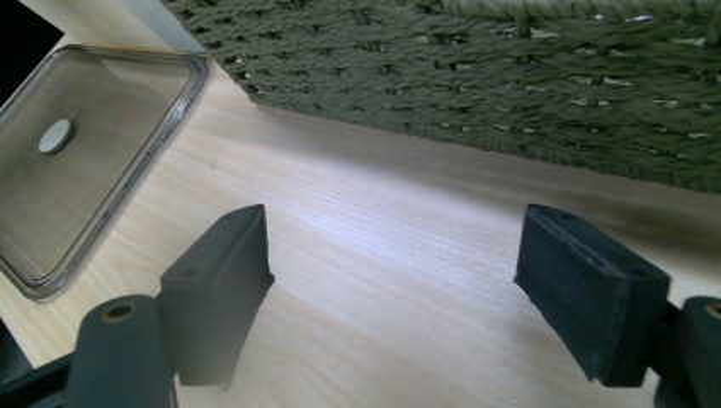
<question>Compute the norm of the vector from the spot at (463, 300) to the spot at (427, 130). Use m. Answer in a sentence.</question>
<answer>In the real scene, the spot at (463, 300) and the spot at (427, 130) are separated by 0.075 m, point to point.</answer>
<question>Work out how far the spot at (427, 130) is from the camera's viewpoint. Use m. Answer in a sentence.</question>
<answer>The z-distance from the camera to the spot at (427, 130) is 0.165 m.</answer>
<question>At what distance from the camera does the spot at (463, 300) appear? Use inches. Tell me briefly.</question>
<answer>The spot at (463, 300) is at a depth of 5.3 in.</answer>
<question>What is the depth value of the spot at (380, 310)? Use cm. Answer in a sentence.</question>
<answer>In this image, the depth of the spot at (380, 310) is roughly 14.6 cm.</answer>
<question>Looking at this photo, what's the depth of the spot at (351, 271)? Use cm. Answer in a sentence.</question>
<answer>Seen from the camera, the spot at (351, 271) lies at a depth of 15.9 cm.</answer>
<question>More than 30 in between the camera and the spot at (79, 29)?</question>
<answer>Nope.</answer>
